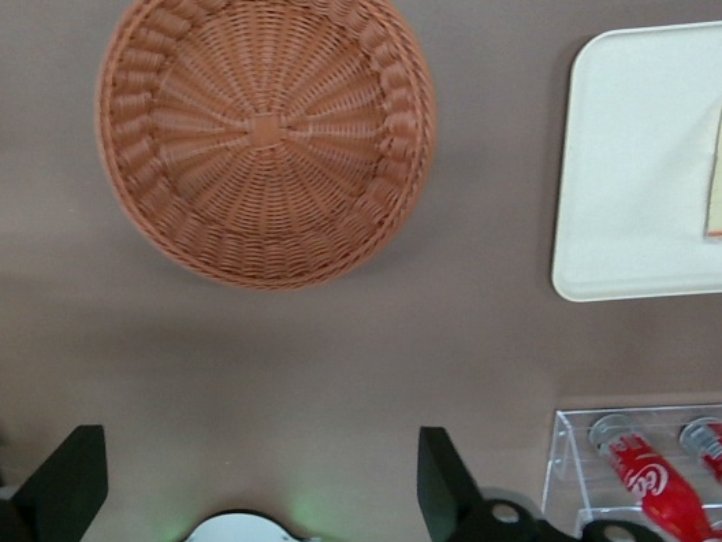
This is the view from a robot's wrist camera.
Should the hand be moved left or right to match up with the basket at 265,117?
left
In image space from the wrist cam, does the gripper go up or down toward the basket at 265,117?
up
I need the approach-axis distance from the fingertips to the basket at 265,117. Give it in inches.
14
